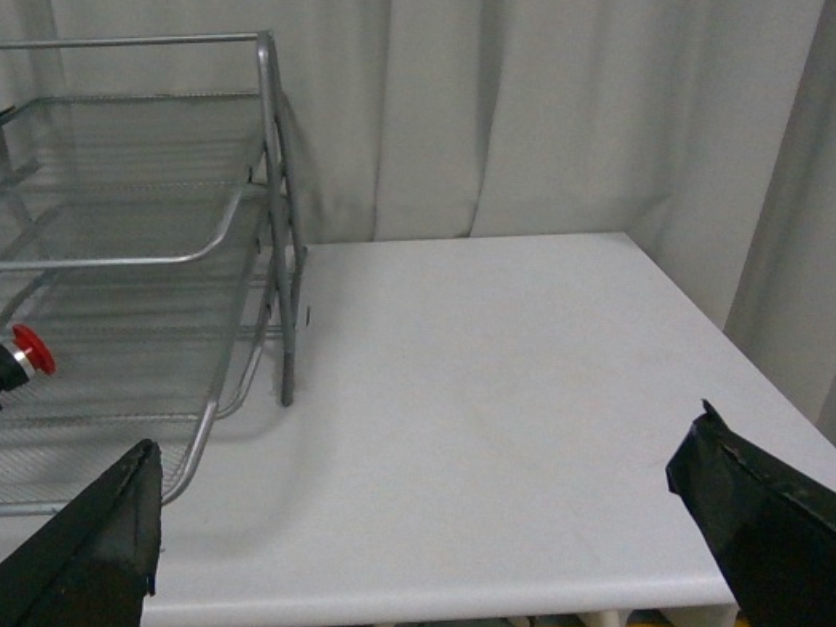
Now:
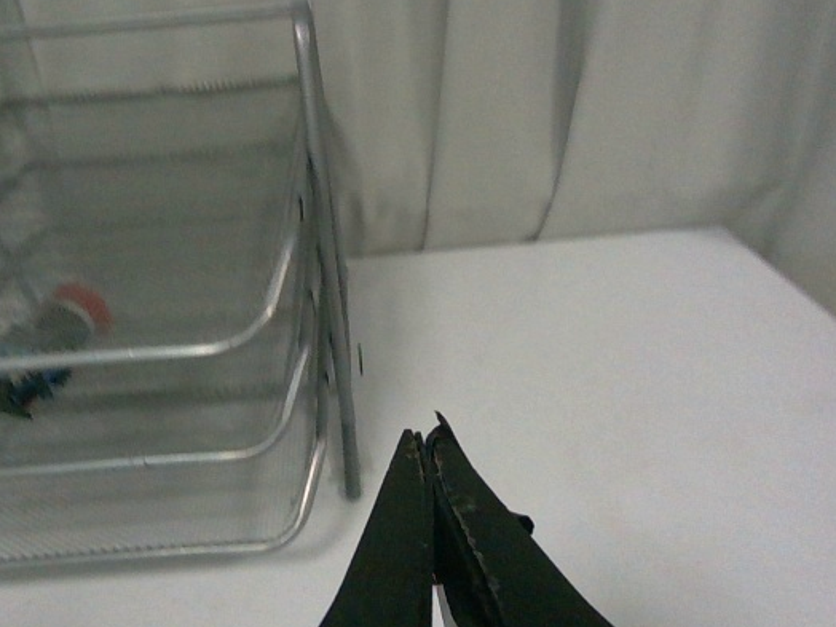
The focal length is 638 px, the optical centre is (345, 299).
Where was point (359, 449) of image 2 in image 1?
[296, 373]
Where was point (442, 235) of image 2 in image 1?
[388, 228]
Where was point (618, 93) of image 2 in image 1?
[527, 115]
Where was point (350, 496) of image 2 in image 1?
[283, 403]
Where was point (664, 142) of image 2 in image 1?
[568, 157]
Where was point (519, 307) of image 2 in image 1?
[441, 283]
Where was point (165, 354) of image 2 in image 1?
[146, 260]
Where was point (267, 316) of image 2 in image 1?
[218, 240]
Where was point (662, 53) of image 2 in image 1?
[561, 85]
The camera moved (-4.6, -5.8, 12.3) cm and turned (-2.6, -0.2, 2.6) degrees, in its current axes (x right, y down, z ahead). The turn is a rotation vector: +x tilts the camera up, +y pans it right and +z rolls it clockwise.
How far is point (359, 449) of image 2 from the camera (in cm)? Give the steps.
In image 1: (296, 373)
Lens distortion: small
Corrected for the turn = (296, 373) rotated by (2.6, 0.2, -2.6) degrees = (301, 346)
Parallax in y = 346 − 449 = -103 px
Pixels from centre = 346 − 299 = 47 px
Depth = (focal length × move down − pixels from centre × move ahead) ÷ parallax = (638 × (-5.8) − 47 × 12.3) ÷ (-103) = (-3700.4 − 578.1) ÷ (-103) = -4278.5 ÷ (-103) = 41.5 cm
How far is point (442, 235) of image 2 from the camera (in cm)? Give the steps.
In image 1: (388, 228)
Lens distortion: small
Corrected for the turn = (388, 228) rotated by (2.6, 0.2, -2.6) degrees = (387, 197)
Parallax in x = 387 − 442 = -55 px
Pixels from centre = 387 − 345 = 42 px
Depth = (focal length × move right − pixels from centre × move ahead) ÷ parallax = (638 × (-4.6) − 42 × 12.3) ÷ (-55) = (-2934.8 − 516.6) ÷ (-55) = -3451.4 ÷ (-55) = 62.8 cm
